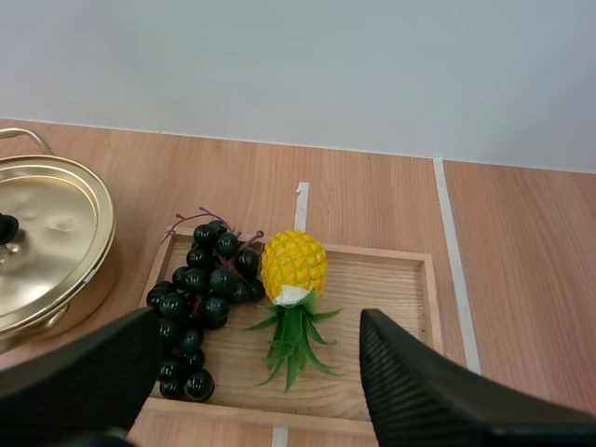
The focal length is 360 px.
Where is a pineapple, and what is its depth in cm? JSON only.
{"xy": [292, 265], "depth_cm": 29.0}
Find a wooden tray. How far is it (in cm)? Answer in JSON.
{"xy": [390, 288], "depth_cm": 34.7}
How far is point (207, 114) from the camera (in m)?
0.425
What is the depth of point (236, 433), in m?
0.283
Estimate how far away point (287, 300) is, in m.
0.280
